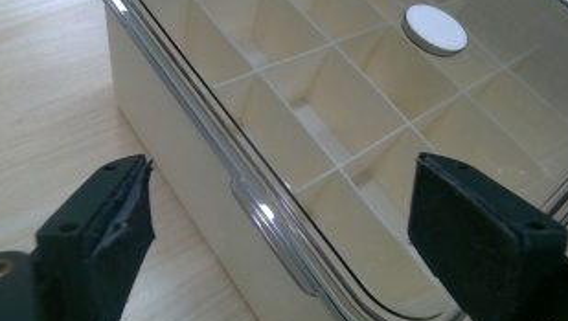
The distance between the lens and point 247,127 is 223 mm.
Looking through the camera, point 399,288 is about 182 mm away.
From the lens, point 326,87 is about 248 mm away.
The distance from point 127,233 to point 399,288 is 137 mm.
